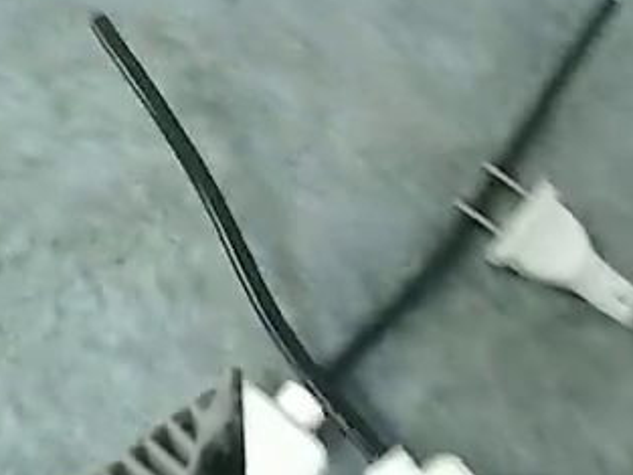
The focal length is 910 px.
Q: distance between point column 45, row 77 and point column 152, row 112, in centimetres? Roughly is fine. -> Estimated: 4 cm.
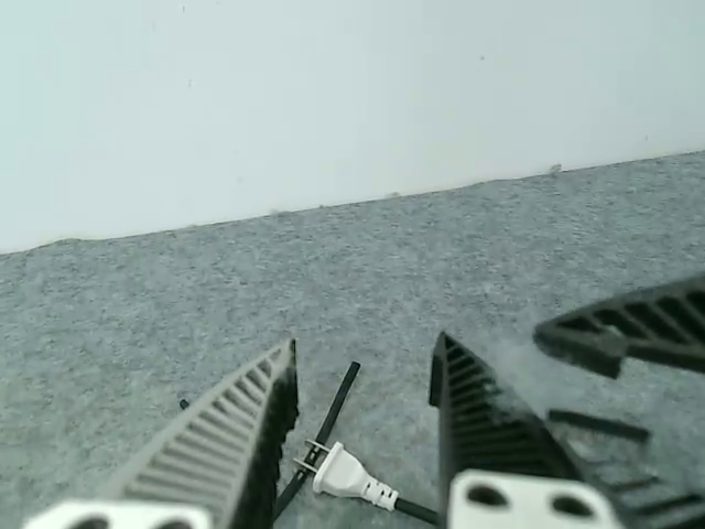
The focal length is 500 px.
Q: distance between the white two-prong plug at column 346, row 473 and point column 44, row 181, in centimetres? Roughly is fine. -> Estimated: 34 cm.
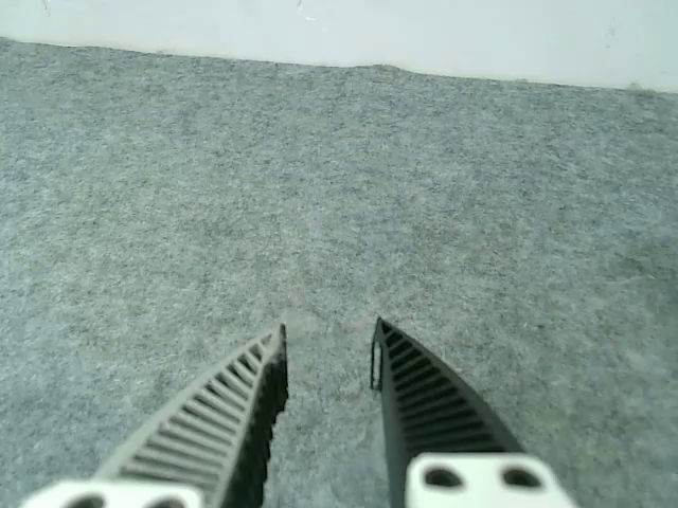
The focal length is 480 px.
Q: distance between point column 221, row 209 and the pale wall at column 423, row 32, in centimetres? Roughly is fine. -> Estimated: 20 cm.
